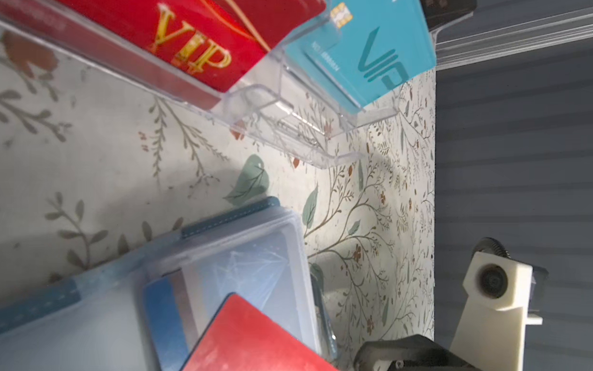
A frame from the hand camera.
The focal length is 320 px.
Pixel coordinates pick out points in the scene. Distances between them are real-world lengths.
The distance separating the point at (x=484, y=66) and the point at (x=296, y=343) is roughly 0.75 metres.
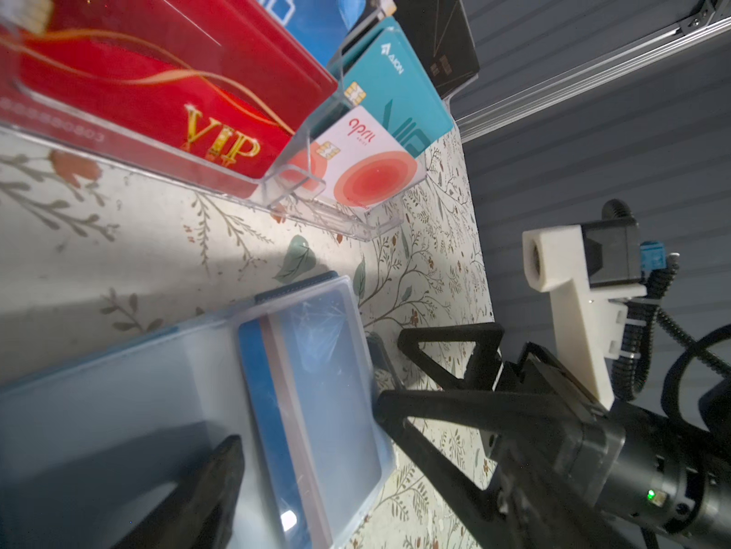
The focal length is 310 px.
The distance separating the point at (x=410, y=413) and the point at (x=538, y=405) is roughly 0.05 metres.
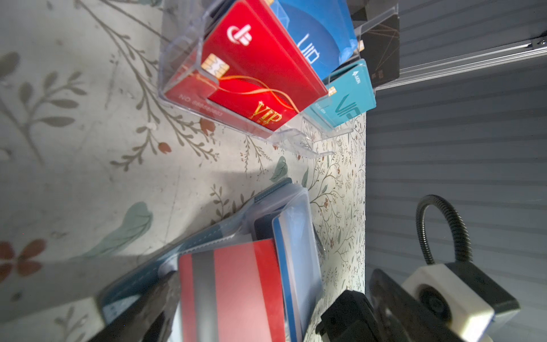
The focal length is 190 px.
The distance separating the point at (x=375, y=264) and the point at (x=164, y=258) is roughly 0.75 metres.
